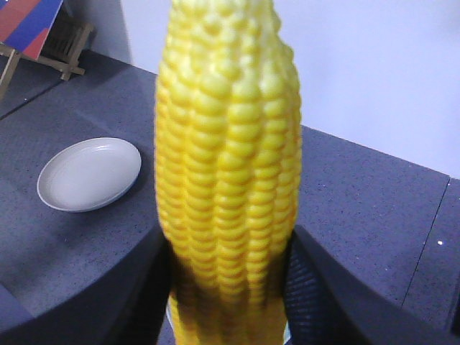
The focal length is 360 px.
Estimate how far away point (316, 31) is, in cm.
64.7
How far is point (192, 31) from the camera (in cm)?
7.4
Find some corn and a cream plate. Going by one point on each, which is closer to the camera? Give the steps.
Corn: pixel (227, 120), depth ≈ 7.7 cm
Cream plate: pixel (91, 172), depth ≈ 73.5 cm
Depths: 7.7 < 73.5
Closer to the camera: corn
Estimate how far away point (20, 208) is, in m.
0.69
